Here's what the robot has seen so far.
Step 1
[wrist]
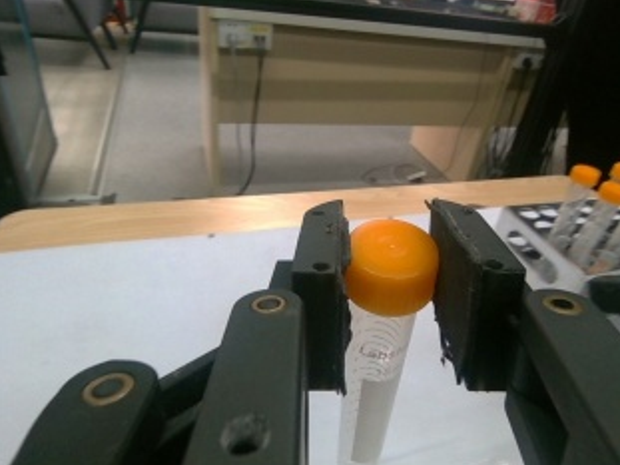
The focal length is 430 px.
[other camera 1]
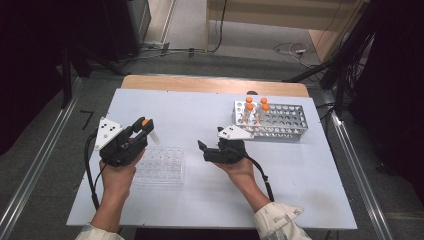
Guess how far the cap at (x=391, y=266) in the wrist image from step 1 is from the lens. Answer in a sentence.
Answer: The depth is 0.09 m.
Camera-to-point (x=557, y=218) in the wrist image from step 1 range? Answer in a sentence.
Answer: I'd estimate 0.37 m.
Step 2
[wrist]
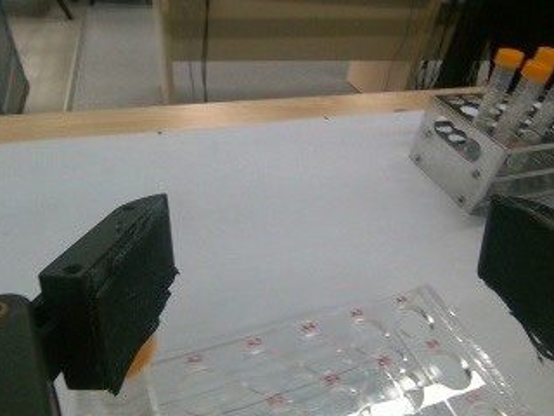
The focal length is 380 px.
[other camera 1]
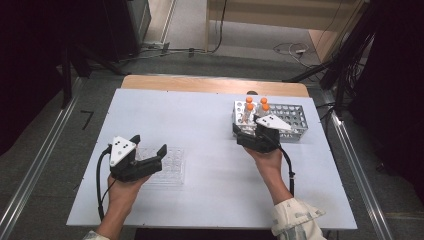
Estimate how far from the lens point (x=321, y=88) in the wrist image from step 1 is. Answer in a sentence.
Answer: The depth is 1.58 m.
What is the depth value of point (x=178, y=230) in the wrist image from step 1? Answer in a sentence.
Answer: Its depth is about 0.47 m.
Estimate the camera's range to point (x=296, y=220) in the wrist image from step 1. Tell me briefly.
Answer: Roughly 0.51 m from the viewpoint.
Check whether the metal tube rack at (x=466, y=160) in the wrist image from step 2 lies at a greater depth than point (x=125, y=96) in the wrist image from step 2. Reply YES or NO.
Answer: NO
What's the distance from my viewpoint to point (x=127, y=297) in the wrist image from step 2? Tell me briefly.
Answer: Close to 0.07 m.
